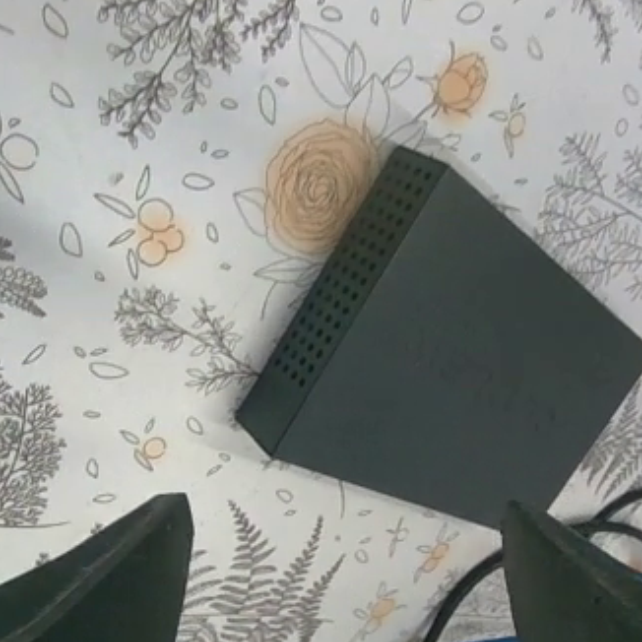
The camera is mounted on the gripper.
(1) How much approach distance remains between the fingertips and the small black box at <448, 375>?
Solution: 3.8 in
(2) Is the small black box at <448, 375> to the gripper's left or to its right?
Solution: Right
